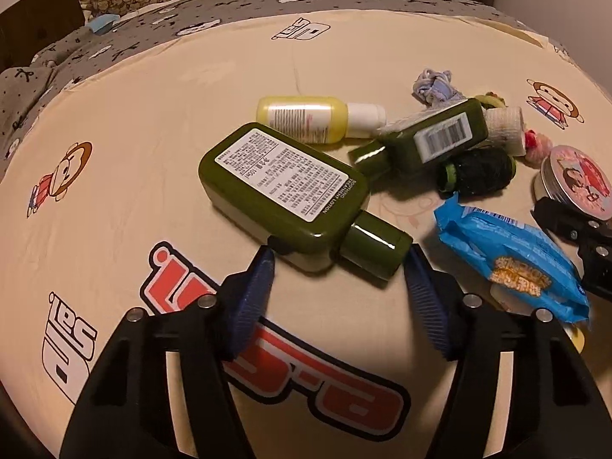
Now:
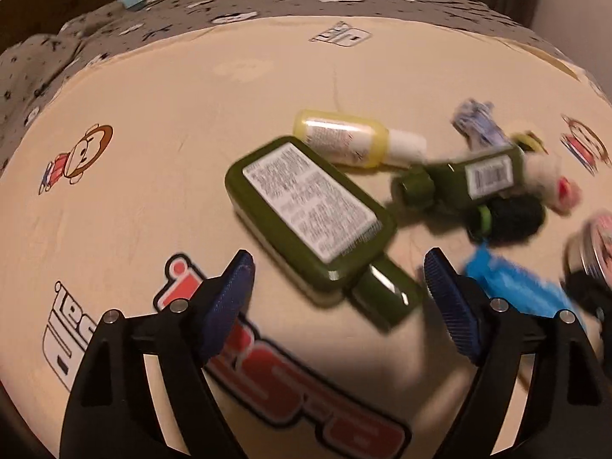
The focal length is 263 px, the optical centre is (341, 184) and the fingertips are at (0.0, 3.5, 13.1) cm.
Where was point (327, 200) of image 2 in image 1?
[300, 170]
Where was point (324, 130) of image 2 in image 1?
[284, 113]
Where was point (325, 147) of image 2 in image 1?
[287, 129]
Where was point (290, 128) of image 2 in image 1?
[253, 116]
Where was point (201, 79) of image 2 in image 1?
[171, 87]
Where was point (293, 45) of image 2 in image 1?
[255, 44]
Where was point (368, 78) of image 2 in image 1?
[328, 65]
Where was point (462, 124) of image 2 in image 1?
[421, 93]
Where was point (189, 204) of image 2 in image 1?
[168, 198]
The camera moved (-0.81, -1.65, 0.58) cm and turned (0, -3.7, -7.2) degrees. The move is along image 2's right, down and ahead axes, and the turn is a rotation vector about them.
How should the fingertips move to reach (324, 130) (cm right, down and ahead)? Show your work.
Same point in image 1: (284, 113)
Lens distortion: too large to triangulate
Estimated depth ≈ 14.9 cm
Right of the camera = (x - centre x) * depth / focal length = (324 - 341) * 14.9 / 263 = -1.0 cm
Down from the camera = (y - centre y) * depth / focal length = (130 - 184) * 14.9 / 263 = -3.1 cm
From the fingertips = (right, down, depth) - fingertips = (-1.0, -3.1, 14.9) - (0.0, 3.5, 13.1) = (-1.0, -6.6, 1.8) cm
Between the fingers? no
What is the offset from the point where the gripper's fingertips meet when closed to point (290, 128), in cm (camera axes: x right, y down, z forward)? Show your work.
Same point in image 1: (253, 116)
Lens distortion: too large to triangulate
Estimated depth ≈ 18.5 cm
Right of the camera = (x - centre x) * depth / focal length = (290 - 341) * 18.5 / 263 = -3.6 cm
Down from the camera = (y - centre y) * depth / focal length = (128 - 184) * 18.5 / 263 = -3.9 cm
From the fingertips = (right, down, depth) - fingertips = (-3.6, -3.9, 18.5) - (0.0, 3.5, 13.1) = (-3.6, -7.4, 5.4) cm
Between the fingers? no
